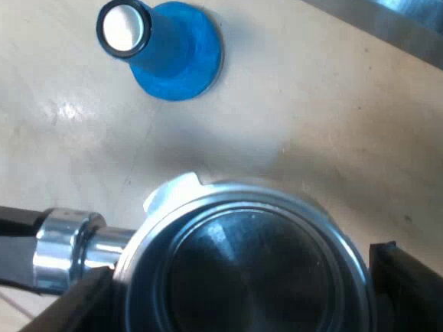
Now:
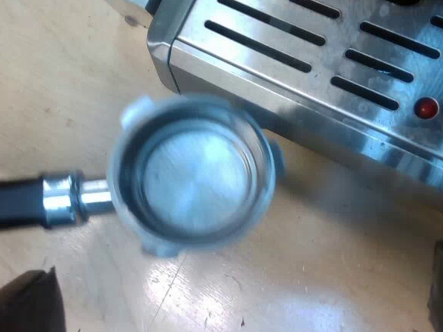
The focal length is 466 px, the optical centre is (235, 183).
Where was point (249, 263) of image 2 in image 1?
[222, 146]
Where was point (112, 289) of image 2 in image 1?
[64, 177]
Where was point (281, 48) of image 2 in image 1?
out of view
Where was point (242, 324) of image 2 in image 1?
hidden
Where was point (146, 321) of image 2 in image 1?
[105, 212]
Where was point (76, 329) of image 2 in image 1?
hidden
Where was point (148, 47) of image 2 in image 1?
out of view
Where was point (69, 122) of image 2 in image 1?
out of view
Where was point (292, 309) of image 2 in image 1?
hidden
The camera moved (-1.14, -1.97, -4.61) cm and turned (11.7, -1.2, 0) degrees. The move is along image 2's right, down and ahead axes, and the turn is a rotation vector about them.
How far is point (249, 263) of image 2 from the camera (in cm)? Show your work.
Match in image 1: (222, 146)
Lens distortion: small
With the camera's turn undone = (222, 146) rotated by (-11.7, 1.2, 0) degrees = (232, 242)
Disparity in y = 242 - 263 = -21 px
Pixels from centre = 242 - 183 = 59 px
Depth = (focal length · move down - pixels from centre · move ahead) / disparity = (466 · (-1.97) - 59 · (-4.61)) / (-21) = (-918.02 - (-271.99)) / (-21) = -646.03 / (-21) = 30.8 cm
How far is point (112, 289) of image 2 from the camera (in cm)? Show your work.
Match in image 1: (64, 177)
Lens distortion: small
With the camera's turn undone = (64, 177) rotated by (-11.7, 1.2, 0) degrees = (72, 273)
Disparity in x = 72 - 112 = -40 px
Pixels from centre = 72 - 235 = -163 px
Depth = (focal length · move right - pixels from centre · move ahead) / disparity = (466 · (-1.14) - (-163) · (-4.61)) / (-40) = (-531.24 - 751.43) / (-40) = -1282.67 / (-40) = 32.1 cm
